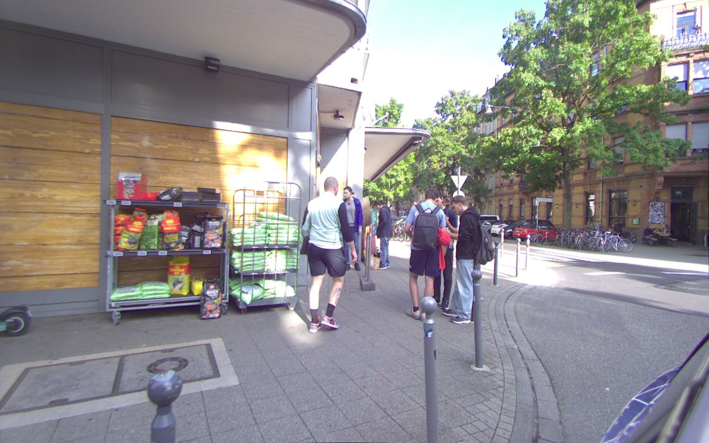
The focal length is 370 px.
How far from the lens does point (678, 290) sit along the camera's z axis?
24.8ft

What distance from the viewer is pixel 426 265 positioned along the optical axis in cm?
506

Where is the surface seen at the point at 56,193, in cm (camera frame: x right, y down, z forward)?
(-360, -28, 451)

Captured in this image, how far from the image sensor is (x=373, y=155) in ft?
46.1

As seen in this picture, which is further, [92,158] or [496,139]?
[496,139]

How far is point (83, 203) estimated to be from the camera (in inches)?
183

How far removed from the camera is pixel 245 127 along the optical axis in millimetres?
5491

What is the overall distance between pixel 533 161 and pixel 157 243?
24887 millimetres

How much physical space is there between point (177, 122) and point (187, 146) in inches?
12.8

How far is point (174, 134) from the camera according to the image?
509cm

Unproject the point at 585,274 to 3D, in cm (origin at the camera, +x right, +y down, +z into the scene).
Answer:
(617, 145, 960)

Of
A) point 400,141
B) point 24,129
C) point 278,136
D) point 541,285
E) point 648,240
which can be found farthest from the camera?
point 648,240

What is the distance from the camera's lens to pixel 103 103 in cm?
468

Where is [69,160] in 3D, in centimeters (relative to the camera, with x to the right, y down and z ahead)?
(-348, -68, 455)

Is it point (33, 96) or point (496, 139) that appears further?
point (496, 139)

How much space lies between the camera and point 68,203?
4.56 m

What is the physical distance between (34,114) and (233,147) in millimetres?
2303

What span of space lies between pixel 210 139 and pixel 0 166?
235 centimetres

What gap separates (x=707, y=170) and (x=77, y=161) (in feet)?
98.5

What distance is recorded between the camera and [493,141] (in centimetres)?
2611

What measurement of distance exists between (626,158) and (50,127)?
1246 inches

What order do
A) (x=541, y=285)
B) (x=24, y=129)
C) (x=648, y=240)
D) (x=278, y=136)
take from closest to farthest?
1. (x=24, y=129)
2. (x=278, y=136)
3. (x=541, y=285)
4. (x=648, y=240)

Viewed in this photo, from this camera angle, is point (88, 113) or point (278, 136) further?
point (278, 136)
